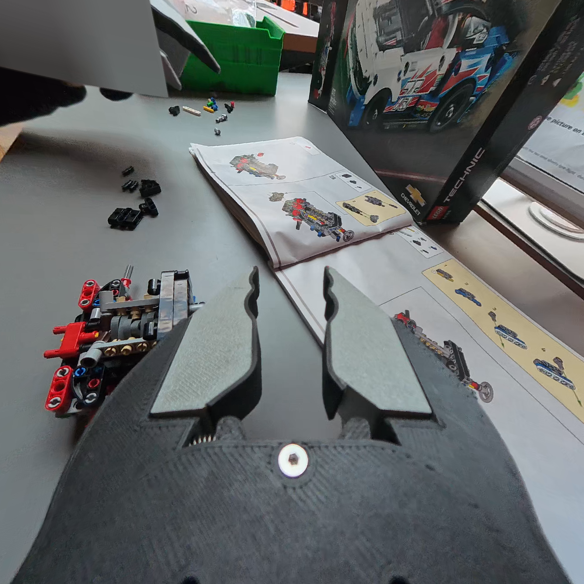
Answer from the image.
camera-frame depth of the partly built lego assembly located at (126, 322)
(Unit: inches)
Somewhere near 6 in.
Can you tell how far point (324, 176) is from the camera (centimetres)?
Approximately 35 cm.
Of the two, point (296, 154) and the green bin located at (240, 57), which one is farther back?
It would be the green bin located at (240, 57).
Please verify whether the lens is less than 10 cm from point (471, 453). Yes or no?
yes
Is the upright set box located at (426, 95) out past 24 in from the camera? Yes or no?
no
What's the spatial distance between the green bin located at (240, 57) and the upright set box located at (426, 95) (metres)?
Around 0.41 m, point to point.
